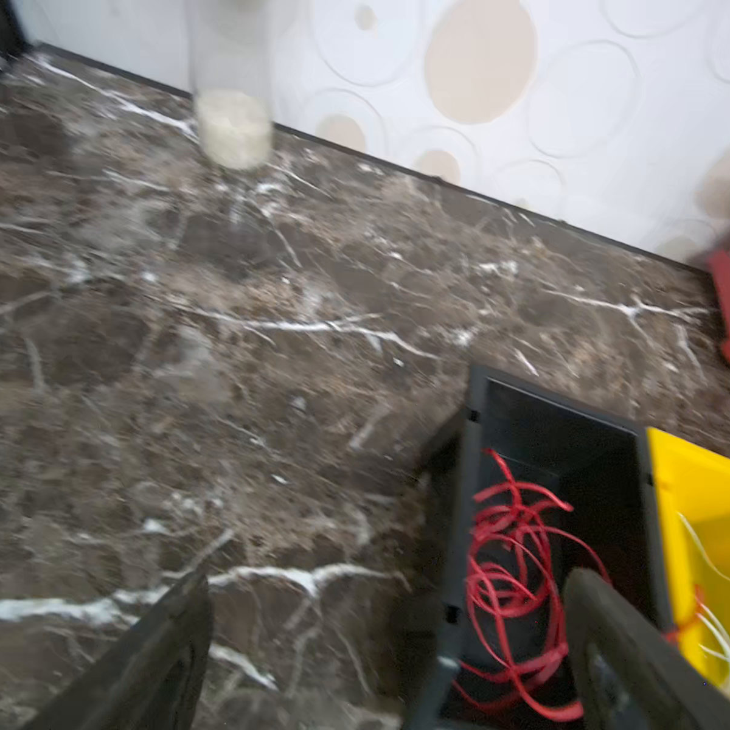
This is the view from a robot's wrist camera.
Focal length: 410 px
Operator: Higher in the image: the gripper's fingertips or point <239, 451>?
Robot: point <239, 451>
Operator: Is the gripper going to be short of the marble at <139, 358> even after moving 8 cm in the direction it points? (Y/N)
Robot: Y
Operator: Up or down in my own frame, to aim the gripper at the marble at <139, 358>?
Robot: down
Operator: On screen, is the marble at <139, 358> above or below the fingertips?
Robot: above
